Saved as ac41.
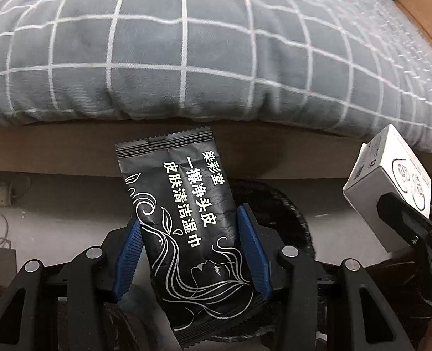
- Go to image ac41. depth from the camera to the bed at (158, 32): 116 millimetres
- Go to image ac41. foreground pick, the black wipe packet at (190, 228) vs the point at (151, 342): the black wipe packet at (190, 228)
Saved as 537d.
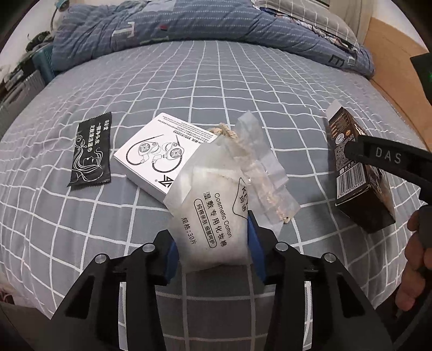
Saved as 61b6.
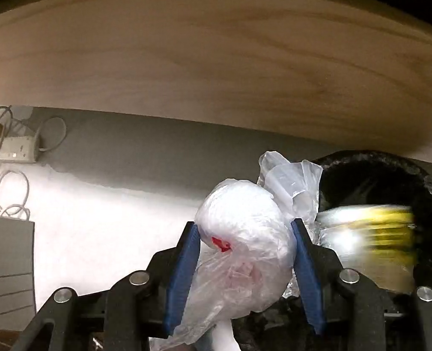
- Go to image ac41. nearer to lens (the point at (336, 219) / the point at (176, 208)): the point at (176, 208)
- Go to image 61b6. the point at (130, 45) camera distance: 150 millimetres
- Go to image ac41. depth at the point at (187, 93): 135 millimetres
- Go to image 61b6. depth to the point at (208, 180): 495 millimetres
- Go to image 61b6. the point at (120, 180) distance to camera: 512 millimetres
